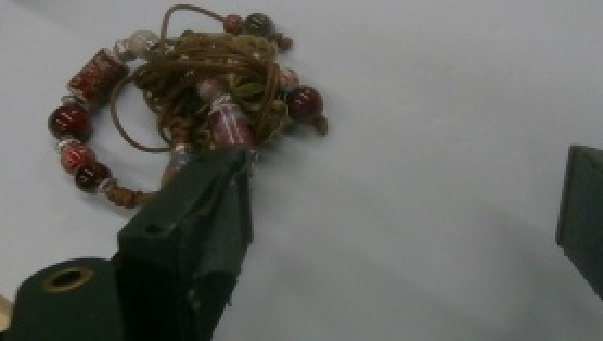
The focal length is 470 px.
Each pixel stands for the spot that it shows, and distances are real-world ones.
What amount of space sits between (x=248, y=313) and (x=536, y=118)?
0.094 m

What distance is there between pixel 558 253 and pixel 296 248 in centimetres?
6.5

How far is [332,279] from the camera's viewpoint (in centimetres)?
11.5

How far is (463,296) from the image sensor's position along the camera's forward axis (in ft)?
0.358

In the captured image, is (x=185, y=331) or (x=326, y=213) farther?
(x=326, y=213)

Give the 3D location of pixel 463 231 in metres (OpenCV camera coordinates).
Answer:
(0.041, 0.015, 0.116)

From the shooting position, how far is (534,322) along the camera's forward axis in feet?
0.345

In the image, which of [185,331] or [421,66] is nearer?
[185,331]

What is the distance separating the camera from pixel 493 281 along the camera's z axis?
0.110m

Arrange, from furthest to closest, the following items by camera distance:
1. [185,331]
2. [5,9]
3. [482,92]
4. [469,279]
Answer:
[5,9] → [482,92] → [469,279] → [185,331]

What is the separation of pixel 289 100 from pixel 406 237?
1.81 inches

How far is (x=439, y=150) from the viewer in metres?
0.126

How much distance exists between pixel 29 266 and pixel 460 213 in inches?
4.23

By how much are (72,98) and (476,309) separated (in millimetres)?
119

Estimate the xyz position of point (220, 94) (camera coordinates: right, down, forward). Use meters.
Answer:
(-0.020, -0.019, 0.120)

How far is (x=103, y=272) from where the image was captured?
6.5 centimetres

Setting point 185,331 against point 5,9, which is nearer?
point 185,331

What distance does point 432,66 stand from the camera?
138 mm

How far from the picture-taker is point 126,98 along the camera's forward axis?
14.2 cm

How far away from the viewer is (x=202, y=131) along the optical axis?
4.73 inches

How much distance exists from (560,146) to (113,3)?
149 millimetres

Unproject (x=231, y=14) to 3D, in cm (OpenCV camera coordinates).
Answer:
(-2.3, -5.1, 15.5)

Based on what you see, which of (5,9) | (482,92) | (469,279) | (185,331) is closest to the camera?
(185,331)
